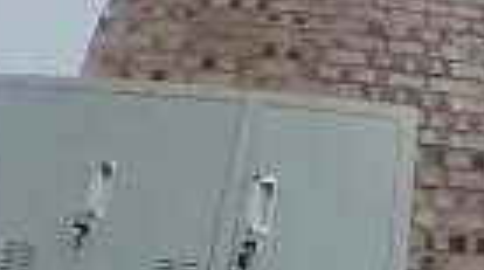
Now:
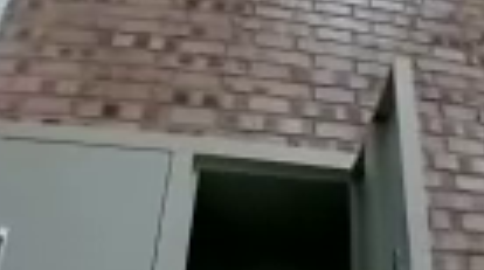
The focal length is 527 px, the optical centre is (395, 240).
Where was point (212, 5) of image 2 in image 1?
out of view
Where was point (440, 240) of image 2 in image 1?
out of view
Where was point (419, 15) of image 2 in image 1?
out of view
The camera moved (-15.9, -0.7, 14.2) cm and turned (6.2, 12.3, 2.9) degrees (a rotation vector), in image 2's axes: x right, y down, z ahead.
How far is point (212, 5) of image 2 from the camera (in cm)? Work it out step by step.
Match in image 1: out of view, so can't triangulate
Depth by eye ≈ 142.9 cm
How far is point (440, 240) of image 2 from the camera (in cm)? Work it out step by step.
Match in image 1: out of view, so can't triangulate
Depth by eye ≈ 131.0 cm
